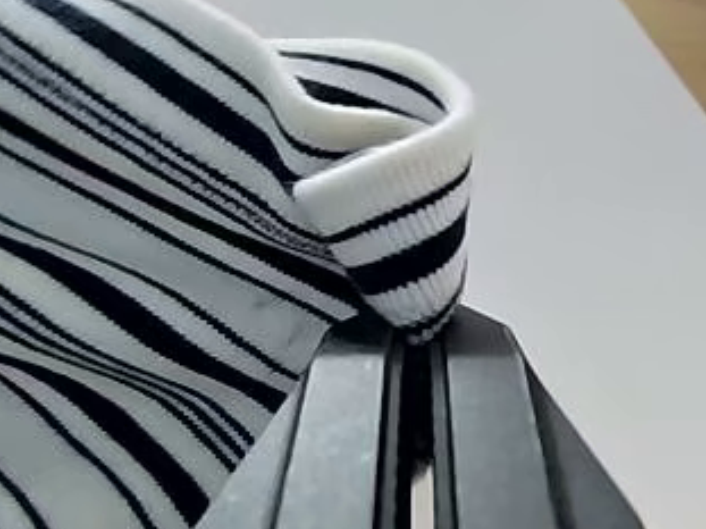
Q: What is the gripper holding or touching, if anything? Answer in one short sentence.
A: The gripper is pinching the ribbed edge of a striped knit fabric.
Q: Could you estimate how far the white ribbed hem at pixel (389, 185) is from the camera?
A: 3.0 in.
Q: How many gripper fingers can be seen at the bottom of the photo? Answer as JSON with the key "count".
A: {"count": 2}
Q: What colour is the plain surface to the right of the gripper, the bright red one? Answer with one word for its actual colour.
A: White
